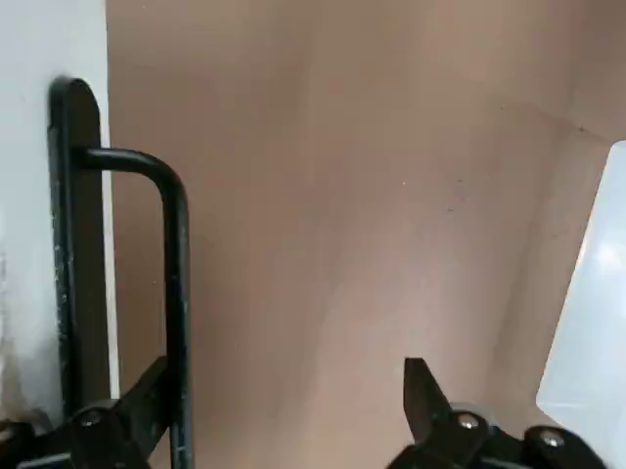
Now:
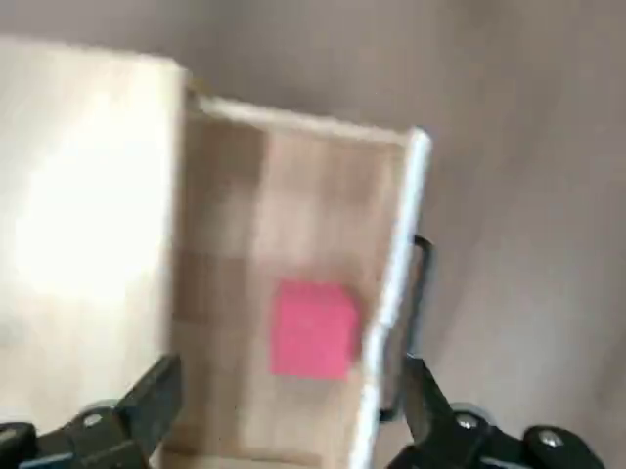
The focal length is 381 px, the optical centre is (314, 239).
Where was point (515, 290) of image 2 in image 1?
[371, 240]
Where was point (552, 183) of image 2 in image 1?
[393, 82]
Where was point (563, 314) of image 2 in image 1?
[434, 261]
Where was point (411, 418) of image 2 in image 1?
on the gripper
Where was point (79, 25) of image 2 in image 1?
out of view
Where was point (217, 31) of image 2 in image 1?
out of view
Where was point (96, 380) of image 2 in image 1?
out of view
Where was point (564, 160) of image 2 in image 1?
[404, 49]
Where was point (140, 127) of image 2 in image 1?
out of view
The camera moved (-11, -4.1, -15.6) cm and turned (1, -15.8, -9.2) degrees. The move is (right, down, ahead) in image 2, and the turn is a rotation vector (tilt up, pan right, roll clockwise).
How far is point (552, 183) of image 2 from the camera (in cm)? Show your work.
In image 1: (393, 82)
Lens distortion: small
With the camera's turn undone = (393, 82) rotated by (-1, 15.8, 9.2) degrees = (539, 98)
Parallax in y = 98 - 183 = -85 px
Pixels from centre = 98 - 239 = -141 px
Depth = (focal length · move down - pixels from centre · move ahead) / parallax = (381 · (-4.1) - (-141) · (-15.6)) / (-85) = (-1562.1 - 2199.6) / (-85) = -3761.7 / (-85) = 44.3 cm
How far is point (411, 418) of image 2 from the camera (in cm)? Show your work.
In image 1: it moves with the camera, so can't triangulate
Estimated depth ≈ 12.6 cm
